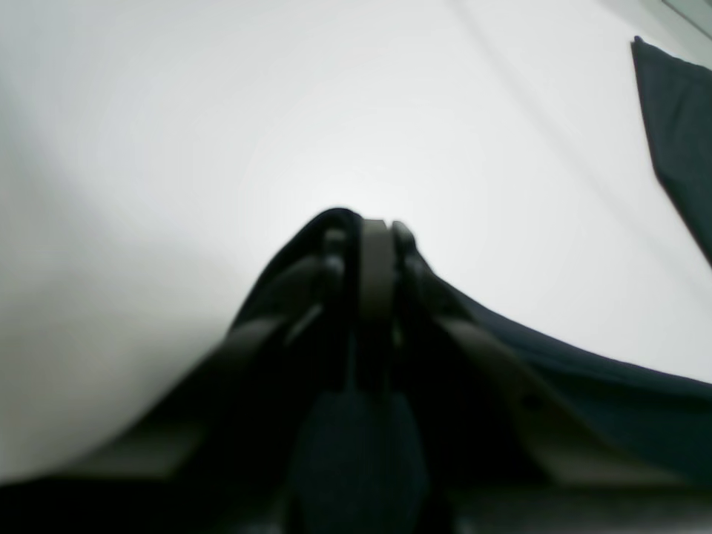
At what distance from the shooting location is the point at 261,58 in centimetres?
23.3

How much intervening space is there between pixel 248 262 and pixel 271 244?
1.4 cm

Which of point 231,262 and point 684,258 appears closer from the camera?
point 231,262

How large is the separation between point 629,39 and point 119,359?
47.0 cm

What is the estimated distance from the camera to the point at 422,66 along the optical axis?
0.888 feet

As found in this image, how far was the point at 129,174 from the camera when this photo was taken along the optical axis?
188 mm

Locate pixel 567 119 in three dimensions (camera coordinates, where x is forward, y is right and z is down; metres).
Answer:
(0.300, 0.158, -0.111)

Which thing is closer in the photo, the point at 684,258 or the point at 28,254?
the point at 28,254

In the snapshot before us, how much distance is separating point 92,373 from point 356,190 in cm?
14.9

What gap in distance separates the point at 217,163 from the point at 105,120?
0.054 meters

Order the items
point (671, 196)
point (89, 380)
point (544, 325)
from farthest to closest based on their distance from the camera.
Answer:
point (671, 196), point (544, 325), point (89, 380)

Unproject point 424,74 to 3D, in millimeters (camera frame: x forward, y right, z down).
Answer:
(269, 46, -128)

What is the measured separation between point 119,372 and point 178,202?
0.261 feet

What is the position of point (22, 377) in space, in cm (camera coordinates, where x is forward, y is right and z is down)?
(15.1, -12.5, 4.1)

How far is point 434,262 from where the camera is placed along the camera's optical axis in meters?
0.223

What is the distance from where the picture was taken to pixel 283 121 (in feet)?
0.734

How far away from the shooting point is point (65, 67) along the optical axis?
0.195m

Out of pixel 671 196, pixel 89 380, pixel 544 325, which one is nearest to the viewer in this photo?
pixel 89 380

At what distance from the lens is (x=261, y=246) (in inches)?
7.71

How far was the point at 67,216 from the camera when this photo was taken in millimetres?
174

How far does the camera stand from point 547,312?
0.770ft

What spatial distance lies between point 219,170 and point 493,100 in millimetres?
195

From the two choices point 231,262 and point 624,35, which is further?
point 624,35
